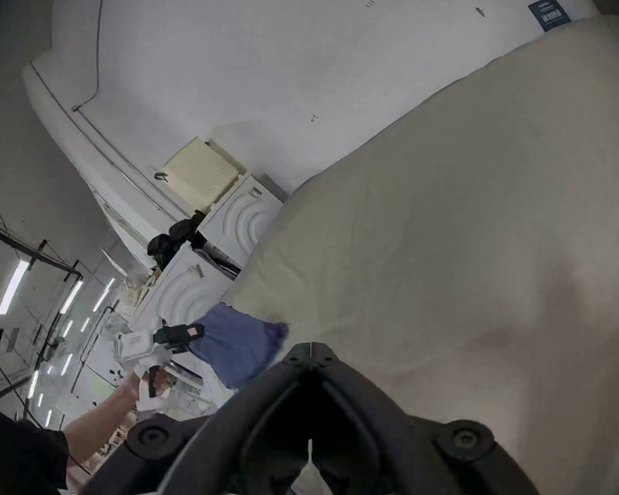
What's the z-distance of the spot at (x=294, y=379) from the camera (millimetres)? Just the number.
77
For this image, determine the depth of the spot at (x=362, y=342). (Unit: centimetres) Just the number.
26.1
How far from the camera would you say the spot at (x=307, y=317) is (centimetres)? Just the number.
39.6
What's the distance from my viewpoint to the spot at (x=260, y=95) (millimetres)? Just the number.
1081
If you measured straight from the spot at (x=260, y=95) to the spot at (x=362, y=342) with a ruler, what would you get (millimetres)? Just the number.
1321
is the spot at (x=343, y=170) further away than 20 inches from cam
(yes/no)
yes
